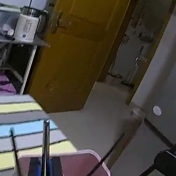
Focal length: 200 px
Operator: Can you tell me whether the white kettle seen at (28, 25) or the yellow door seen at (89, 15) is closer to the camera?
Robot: the white kettle
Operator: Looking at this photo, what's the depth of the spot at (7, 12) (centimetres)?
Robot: 130.8 cm
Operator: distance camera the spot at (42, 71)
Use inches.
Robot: 64.9 in
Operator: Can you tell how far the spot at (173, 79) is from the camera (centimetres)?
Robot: 109.0 cm
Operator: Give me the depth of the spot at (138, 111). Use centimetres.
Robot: 288.3 cm
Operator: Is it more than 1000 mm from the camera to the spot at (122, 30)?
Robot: yep
